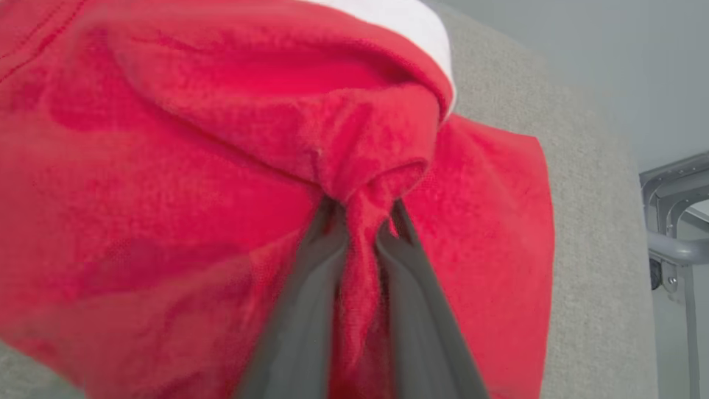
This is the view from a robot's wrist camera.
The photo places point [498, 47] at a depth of 31 cm.
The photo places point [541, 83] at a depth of 31 cm.
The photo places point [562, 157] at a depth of 29 cm.
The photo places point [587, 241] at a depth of 27 cm.
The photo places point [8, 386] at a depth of 12 cm.
